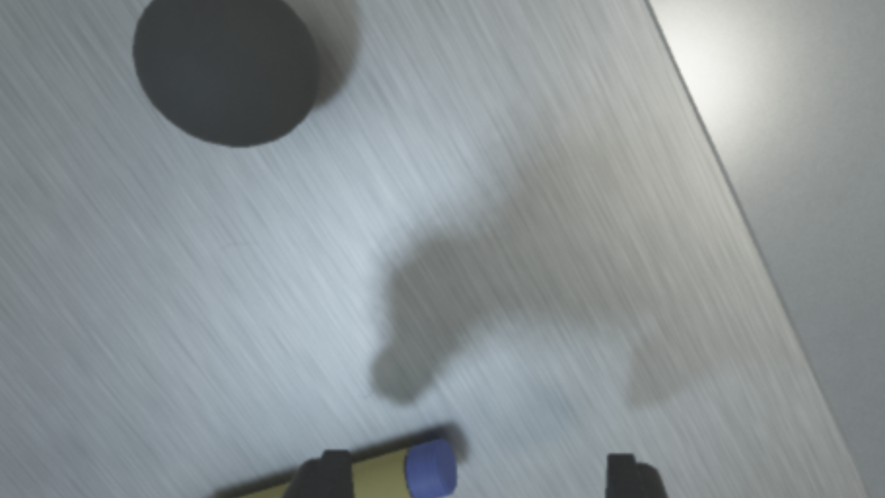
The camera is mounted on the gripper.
The arm brings its fingertips to the ball by translating the gripper five centimetres left, eleven centimetres up and zero centimetres back.
To point right at pixel (594, 144), I need to shift three centimetres right and nine centimetres up.
For the fingers to line up with pixel (333, 232), the hand should shift five centimetres left.
Measured sideways from the fingers, the position of pixel (675, 308) is six centimetres right.
Aiming the end effector at pixel (333, 232) requires, in the camera image, a move up.
From the hand camera's perspective, pixel (675, 308) is offset from the gripper centerline by four centimetres up.
